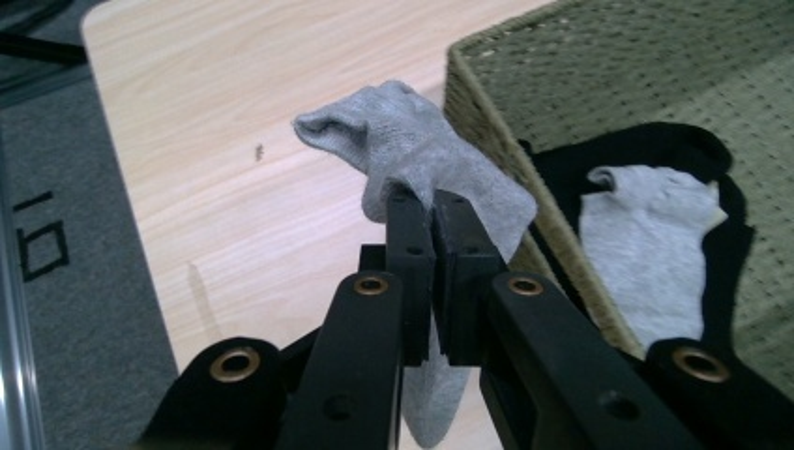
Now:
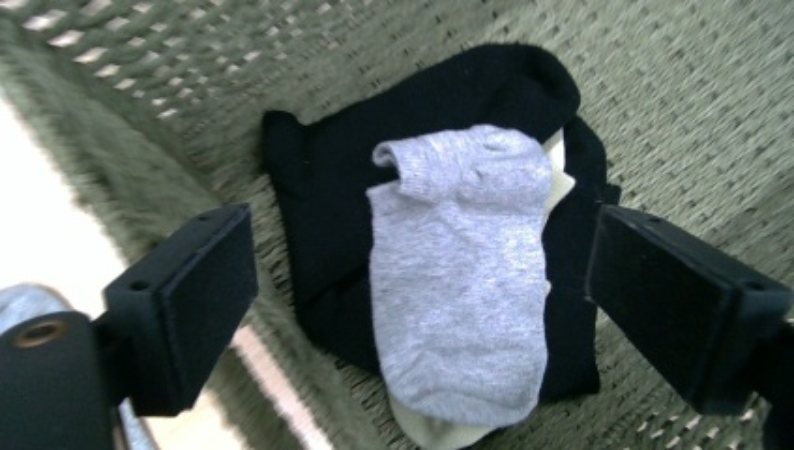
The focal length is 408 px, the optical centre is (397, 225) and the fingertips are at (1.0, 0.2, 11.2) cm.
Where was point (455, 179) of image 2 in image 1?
[649, 195]
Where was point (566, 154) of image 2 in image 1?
[720, 198]
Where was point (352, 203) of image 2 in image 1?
[568, 203]
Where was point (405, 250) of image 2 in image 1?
[607, 236]
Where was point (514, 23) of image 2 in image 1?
[677, 112]
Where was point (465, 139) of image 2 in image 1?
[656, 172]
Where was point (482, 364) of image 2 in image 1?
[652, 323]
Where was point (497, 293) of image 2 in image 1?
[668, 275]
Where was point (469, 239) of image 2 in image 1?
[653, 235]
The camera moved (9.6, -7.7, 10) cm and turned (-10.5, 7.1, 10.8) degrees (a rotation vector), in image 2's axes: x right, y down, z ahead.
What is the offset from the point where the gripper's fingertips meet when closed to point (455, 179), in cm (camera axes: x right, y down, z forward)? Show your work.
Match in image 1: (649, 195)
Lens distortion: small
Without the rotation = (649, 195) rotated by (10.5, -7.1, -10.8) degrees = (576, 81)
Disparity in x = 576 - 455 = 121 px
Pixels from centre = 576 - 397 = 179 px
Depth = (focal length * move right - pixels from centre * move ahead) / disparity = (408 * 9.6 - 179 * 10) / 121 = (3916.8 - 1790) / 121 = 2126.8 / 121 = 17.6 cm
Right of the camera = (x - centre x) * depth / focal length = (455 - 397) * 17.6 / 408 = 2.5 cm
Down from the camera = (y - centre y) * depth / focal length = (179 - 225) * 17.6 / 408 = -2.0 cm
From the fingertips = (right, down, depth) - fingertips = (2.5, -2.0, 17.6) - (1.0, 0.2, 11.2) = (1.5, -2.2, 6.4) cm
Between the fingers? no
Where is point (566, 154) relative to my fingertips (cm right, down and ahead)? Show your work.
Match in image 1: (720, 198)
Lens distortion: small
Without the rotation = (720, 198) rotated by (10.5, -7.1, -10.8) degrees = (639, 73)
Disparity in y = 73 - 154 = -81 px
Pixels from centre = 73 - 225 = -152 px
Depth = (focal length * move down - pixels from centre * move ahead) / disparity = (408 * (-7.7) - (-152) * 10) / (-81) = (-3141.6 - (-1520)) / (-81) = -1621.6 / (-81) = 20.0 cm
Right of the camera = (x - centre x) * depth / focal length = (566 - 397) * 20.0 / 408 = 8.3 cm
Down from the camera = (y - centre y) * depth / focal length = (154 - 225) * 20.0 / 408 = -3.5 cm
From the fingertips = (right, down, depth) - fingertips = (8.3, -3.5, 20.0) - (1.0, 0.2, 11.2) = (7.3, -3.7, 8.8) cm
Between the fingers? no
